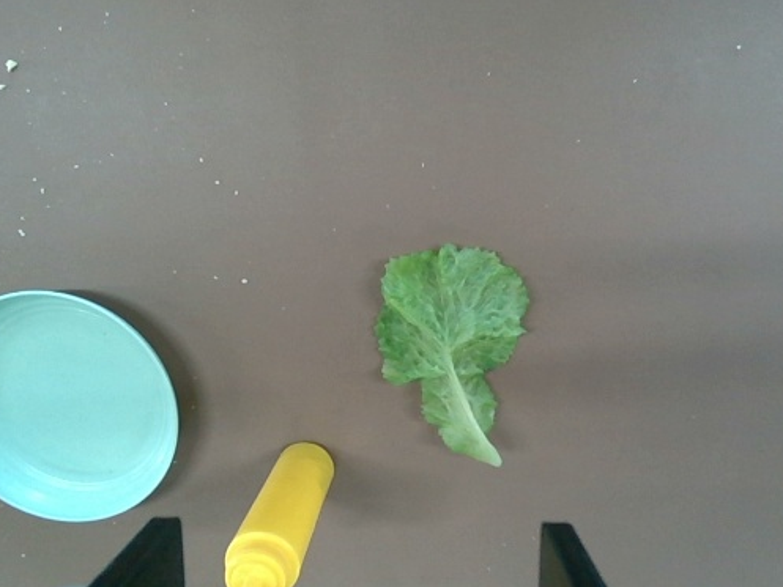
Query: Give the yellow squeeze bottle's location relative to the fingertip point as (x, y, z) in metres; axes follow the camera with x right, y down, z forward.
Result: (-0.074, 0.085, 0.198)
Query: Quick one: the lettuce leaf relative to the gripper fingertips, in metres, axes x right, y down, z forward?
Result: (0.043, -0.057, 0.290)
